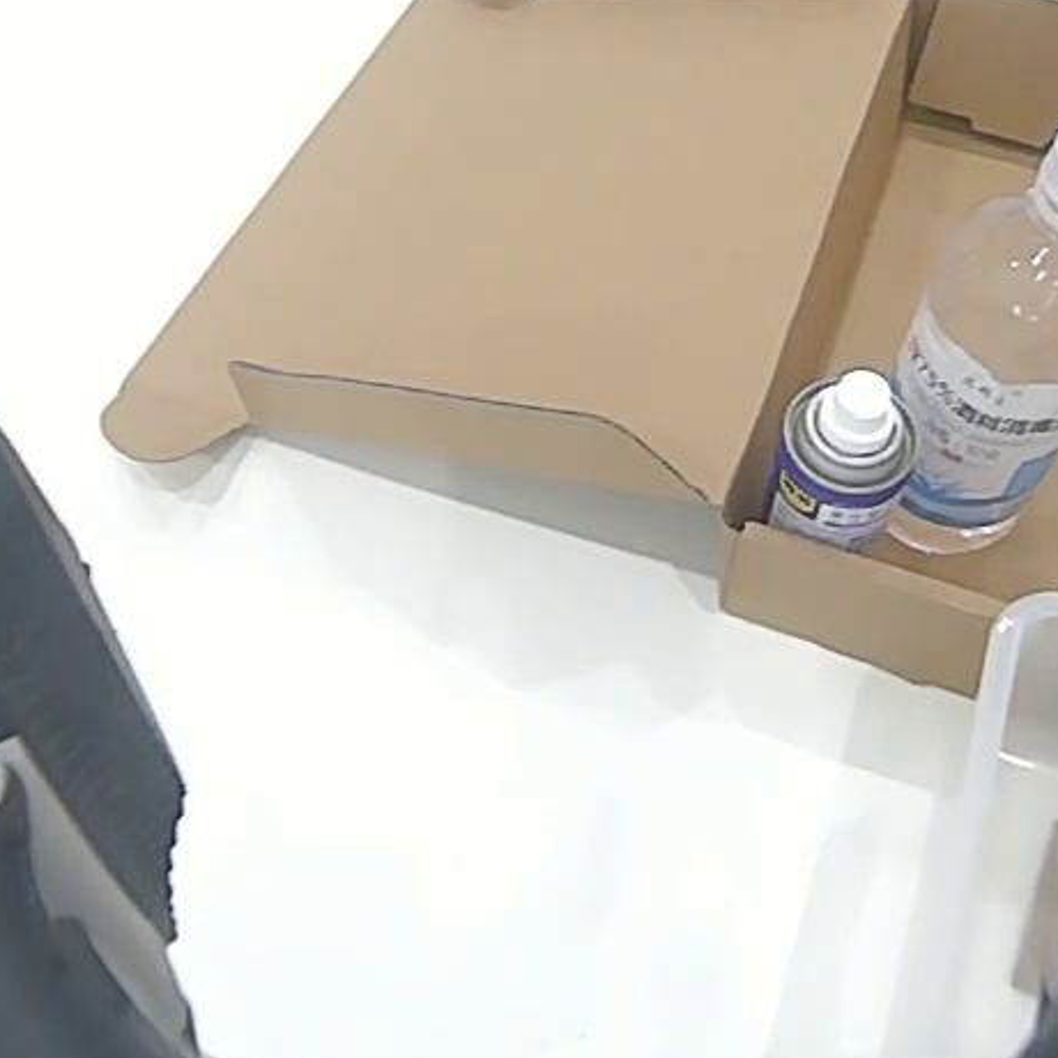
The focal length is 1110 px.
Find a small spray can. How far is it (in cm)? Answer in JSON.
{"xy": [842, 472], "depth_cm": 34.3}
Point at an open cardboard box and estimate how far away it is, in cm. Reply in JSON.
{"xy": [523, 189], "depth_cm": 49.6}
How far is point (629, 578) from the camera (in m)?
0.429
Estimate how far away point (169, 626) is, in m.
0.418
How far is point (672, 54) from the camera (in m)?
0.534
